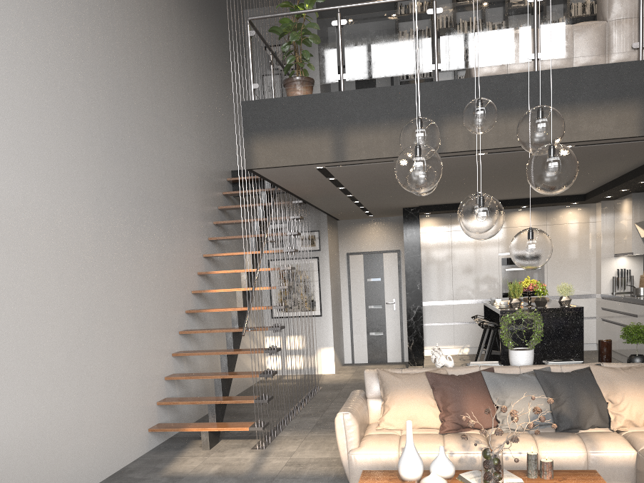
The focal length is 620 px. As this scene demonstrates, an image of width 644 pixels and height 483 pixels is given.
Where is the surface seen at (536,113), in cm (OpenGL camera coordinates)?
(109, 64, -332)

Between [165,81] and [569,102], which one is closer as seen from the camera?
[569,102]

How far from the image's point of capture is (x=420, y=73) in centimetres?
580

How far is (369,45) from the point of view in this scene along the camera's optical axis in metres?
5.89

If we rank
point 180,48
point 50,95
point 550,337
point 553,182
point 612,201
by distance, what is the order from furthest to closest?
point 612,201 → point 180,48 → point 550,337 → point 50,95 → point 553,182

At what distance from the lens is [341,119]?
229 inches

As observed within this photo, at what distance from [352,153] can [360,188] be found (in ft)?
6.12

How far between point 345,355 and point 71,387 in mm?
7186

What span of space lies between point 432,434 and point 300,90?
11.3 feet

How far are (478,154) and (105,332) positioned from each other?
3674 millimetres

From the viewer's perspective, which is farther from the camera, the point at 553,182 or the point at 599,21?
the point at 599,21

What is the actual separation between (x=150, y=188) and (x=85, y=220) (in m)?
1.40

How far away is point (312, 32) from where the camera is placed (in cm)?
599

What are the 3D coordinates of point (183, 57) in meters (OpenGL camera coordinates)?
(-1.65, 2.15, -8.00)

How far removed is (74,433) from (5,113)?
238 cm

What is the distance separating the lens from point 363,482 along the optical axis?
12.0 feet

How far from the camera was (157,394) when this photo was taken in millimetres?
6313

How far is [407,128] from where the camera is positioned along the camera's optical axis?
3.44 m

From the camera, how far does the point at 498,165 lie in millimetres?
6475

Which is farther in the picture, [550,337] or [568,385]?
[550,337]

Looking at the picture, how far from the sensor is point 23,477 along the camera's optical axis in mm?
4121

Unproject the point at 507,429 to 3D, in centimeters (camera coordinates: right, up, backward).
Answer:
(141, -141, -456)

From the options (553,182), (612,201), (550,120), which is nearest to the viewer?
(553,182)
